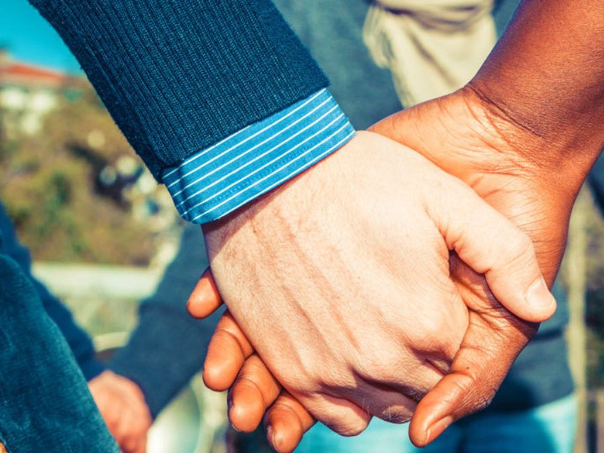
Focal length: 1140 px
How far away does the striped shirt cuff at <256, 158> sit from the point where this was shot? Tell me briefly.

48.1 cm from the camera.

